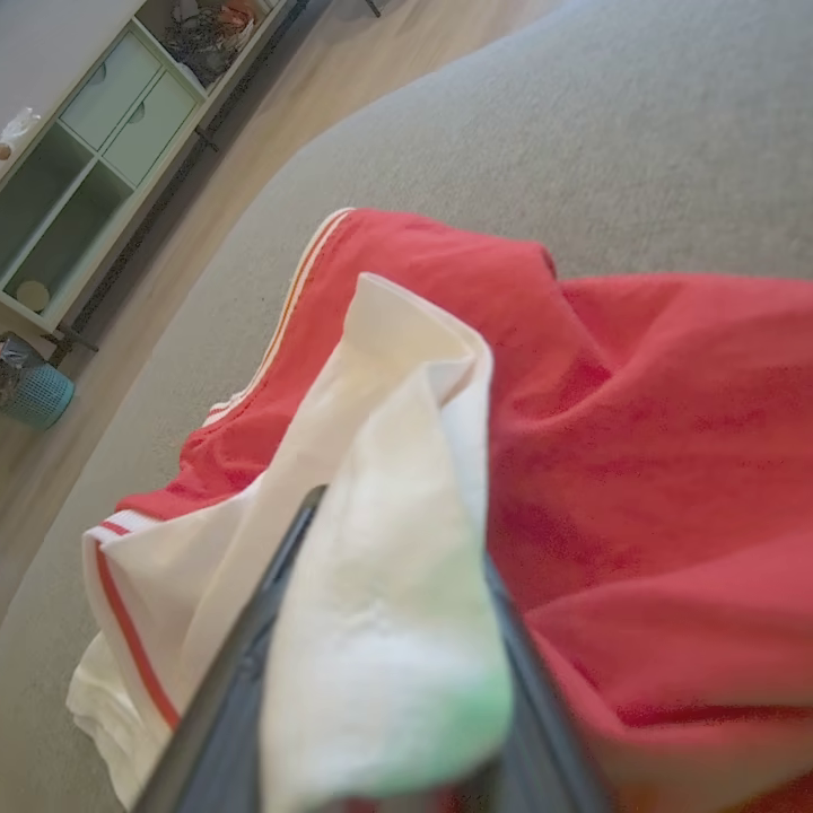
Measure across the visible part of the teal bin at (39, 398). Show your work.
Physical size ≈ 19.2 cm
Edge pixels: (24, 422), (58, 370)
Size in the image = √((58 - 24)² + (422 - 370)²) = 62 px
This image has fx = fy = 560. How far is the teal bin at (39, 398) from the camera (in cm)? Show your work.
Depth = focal length × physical size / size in the image = 560 × 19.2 / 62 = 173.4 cm
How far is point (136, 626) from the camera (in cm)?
13.2
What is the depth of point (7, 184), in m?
1.781
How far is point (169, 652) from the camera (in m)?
0.129
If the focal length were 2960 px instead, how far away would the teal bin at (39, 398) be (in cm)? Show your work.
Depth = focal length × physical size / size in the image = 2960 × 19.2 / 62 = 916.6 cm
